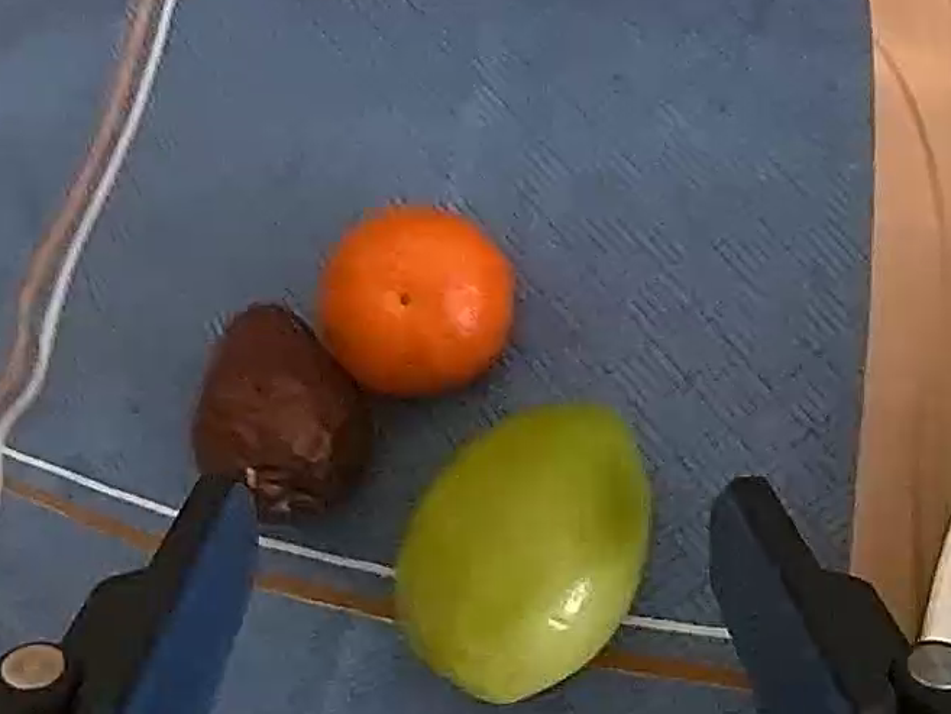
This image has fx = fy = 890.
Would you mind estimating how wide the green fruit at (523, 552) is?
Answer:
36 mm.
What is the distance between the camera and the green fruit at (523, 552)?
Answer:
126 mm.
